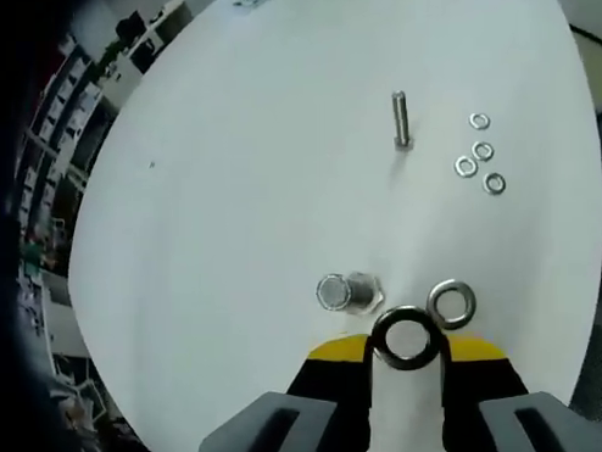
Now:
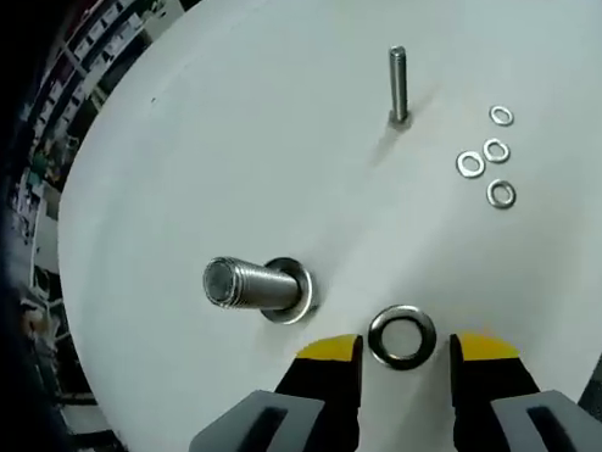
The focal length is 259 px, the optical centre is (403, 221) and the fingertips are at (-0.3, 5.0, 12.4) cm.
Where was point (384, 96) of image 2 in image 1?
[384, 125]
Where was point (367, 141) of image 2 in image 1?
[383, 167]
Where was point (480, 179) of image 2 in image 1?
[475, 176]
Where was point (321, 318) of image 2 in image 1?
[388, 308]
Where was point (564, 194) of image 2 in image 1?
[540, 172]
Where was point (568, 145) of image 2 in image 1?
[536, 132]
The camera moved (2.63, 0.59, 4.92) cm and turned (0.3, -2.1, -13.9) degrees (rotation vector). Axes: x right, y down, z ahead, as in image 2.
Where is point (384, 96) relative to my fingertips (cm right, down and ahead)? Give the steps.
Same point in image 1: (384, 125)
Lens distortion: small
Corrected for the turn = (384, 125) rotated by (-0.3, 2.1, 13.9) degrees = (417, 126)
Disparity in x = 417 - 384 = 33 px
Pixels from centre = 417 - 403 = 14 px
Depth = (focal length * move right - pixels from centre * move ahead) / disparity = (259 * 2.63 - 14 * 4.92) / 33 = (681.17 - 68.88) / 33 = 612.29 / 33 = 18.6 cm
Right of the camera ~ -1.5 cm
Down from the camera ~ -9.9 cm
Offset = (right, down, depth) - fingertips = (-1.5, -9.9, 18.6) - (-0.3, 5.0, 12.4) = (-1.2, -14.9, 6.2) cm
Is that point where the fingertips would close? no
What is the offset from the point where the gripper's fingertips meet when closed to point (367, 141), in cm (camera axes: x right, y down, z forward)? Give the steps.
Same point in image 1: (383, 167)
Lens distortion: small
Corrected for the turn = (383, 167) rotated by (-0.3, 2.1, 13.9) degrees = (406, 166)
Disparity in x = 406 - 367 = 39 px
Pixels from centre = 406 - 403 = 3 px
Depth = (focal length * move right - pixels from centre * move ahead) / disparity = (259 * 2.63 - 3 * 4.92) / 39 = (681.17 - 14.76) / 39 = 666.41 / 39 = 17.1 cm
Right of the camera ~ -2.5 cm
Down from the camera ~ -5.5 cm
Offset = (right, down, depth) - fingertips = (-2.5, -5.5, 17.1) - (-0.3, 5.0, 12.4) = (-2.2, -10.5, 4.7) cm
Is that point where the fingertips would close? no
